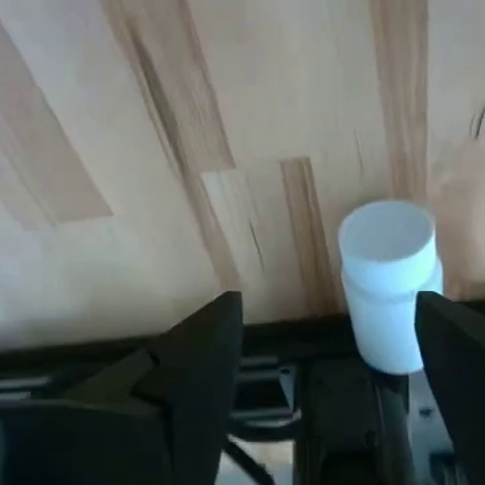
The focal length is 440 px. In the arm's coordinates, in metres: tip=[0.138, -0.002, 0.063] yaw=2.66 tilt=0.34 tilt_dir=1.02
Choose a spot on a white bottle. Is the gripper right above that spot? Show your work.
White bottle: pixel (391, 263)
Going straight down, the gripper lands at: (331, 157)
Error right in the image: about 0.021 m
Error up in the image: about -0.019 m
Image right, in the arm's axes = (cos(yaw), sin(yaw)) = (cos(2.66), sin(2.66)) = (-0.886, 0.463)
Image up, in the arm's axes = (-sin(yaw), cos(yaw)) = (-0.463, -0.886)
Move = error right * image right + error up * image up = 0.021 * (-0.886, 0.463) + (-0.019) * (-0.463, -0.886) = (-0.010, 0.027) m
Target = tip + move = (0.138, -0.002) + (-0.010, 0.027) = (0.128, 0.025) m
Length of the move = sqrt((-0.010)^2 + 0.027^2) = 0.029 m
Lined up (within 0.02 m)? 0.029 >= 0.02, so no
